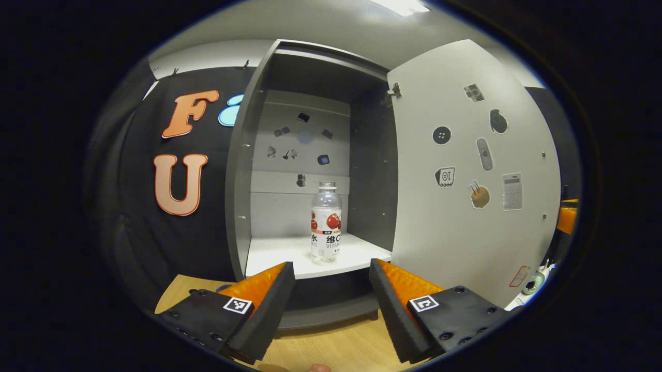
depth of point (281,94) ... 601 mm
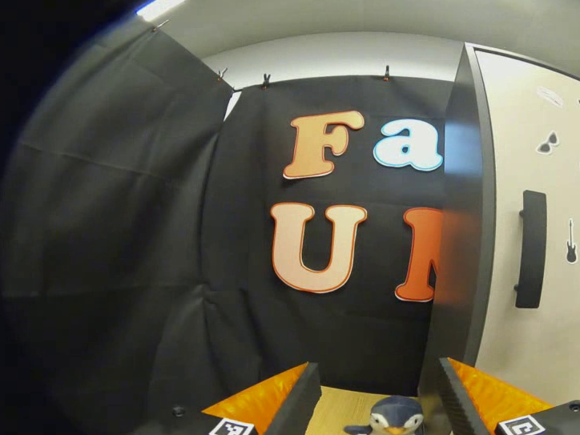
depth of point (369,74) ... 922 mm
